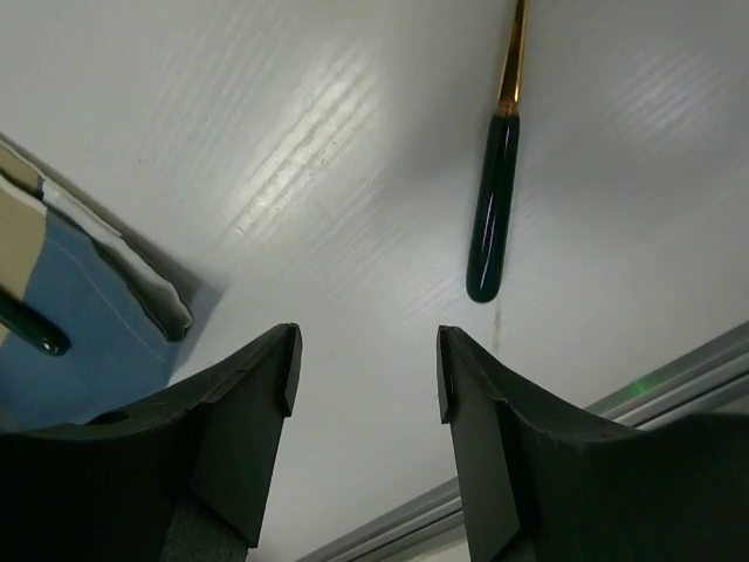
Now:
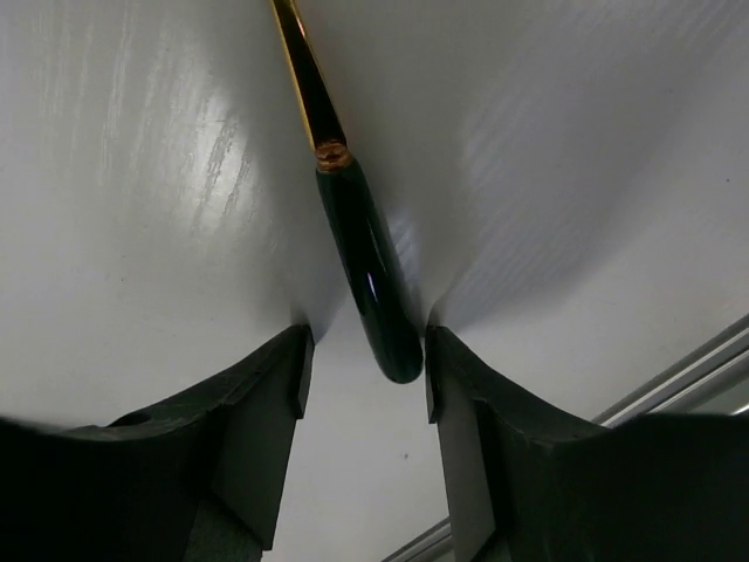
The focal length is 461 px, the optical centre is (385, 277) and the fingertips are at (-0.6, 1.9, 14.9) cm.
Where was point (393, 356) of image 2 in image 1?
[486, 272]
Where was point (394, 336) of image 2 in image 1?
[491, 253]
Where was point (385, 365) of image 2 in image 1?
[472, 281]
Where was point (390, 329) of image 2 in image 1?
[491, 246]
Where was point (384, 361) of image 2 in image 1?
[474, 274]
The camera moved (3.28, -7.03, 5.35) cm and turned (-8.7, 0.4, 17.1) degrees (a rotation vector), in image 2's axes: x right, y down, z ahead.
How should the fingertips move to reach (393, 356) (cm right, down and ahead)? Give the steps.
In image 1: (486, 272)
Lens distortion: small
Corrected for the turn = (486, 272) rotated by (8.7, -0.4, -17.1) degrees = (468, 173)
Parallax in y = 173 − 356 = -183 px
Pixels from centre = 173 − 277 = -104 px
Depth = (focal length × move down − pixels from centre × move ahead) / parallax = (461 × (-7.03) − (-104) × 5.35) / (-183) = (-3240.83 − (-556.4)) / (-183) = -2684.43 / (-183) = 14.7 cm
Right of the camera = (x − centre x) × depth / focal length = (393 − 385) × 14.7 / 461 = 0.3 cm
Down from the camera = (y − centre y) × depth / focal length = (356 − 277) × 14.7 / 461 = 2.5 cm
Offset = (right, down, depth) − fingertips = (0.3, 2.5, 14.7) − (-0.6, 1.9, 14.9) = (0.9, 0.6, -0.2) cm
Between the fingers? yes
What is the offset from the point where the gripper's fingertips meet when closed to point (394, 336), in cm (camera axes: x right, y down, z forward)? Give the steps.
In image 1: (491, 253)
Lens distortion: small
Corrected for the turn = (491, 253) rotated by (8.7, -0.4, -17.1) degrees = (468, 152)
Parallax in y = 152 − 336 = -184 px
Pixels from centre = 152 − 277 = -125 px
Depth = (focal length × move down − pixels from centre × move ahead) / parallax = (461 × (-7.03) − (-125) × 5.35) / (-184) = (-3240.83 − (-668.75)) / (-184) = -2572.08 / (-184) = 14.0 cm
Right of the camera = (x − centre x) × depth / focal length = (394 − 385) × 14.0 / 461 = 0.3 cm
Down from the camera = (y − centre y) × depth / focal length = (336 − 277) × 14.0 / 461 = 1.8 cm
Offset = (right, down, depth) − fingertips = (0.3, 1.8, 14.0) − (-0.6, 1.9, 14.9) = (0.9, -0.1, -0.9) cm
Between the fingers? yes
